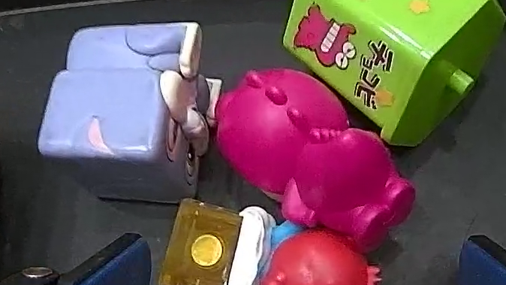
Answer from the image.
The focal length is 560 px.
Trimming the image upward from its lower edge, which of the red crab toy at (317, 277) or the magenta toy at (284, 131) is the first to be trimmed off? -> The red crab toy.
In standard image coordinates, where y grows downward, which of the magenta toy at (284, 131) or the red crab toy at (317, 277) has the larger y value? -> The red crab toy.
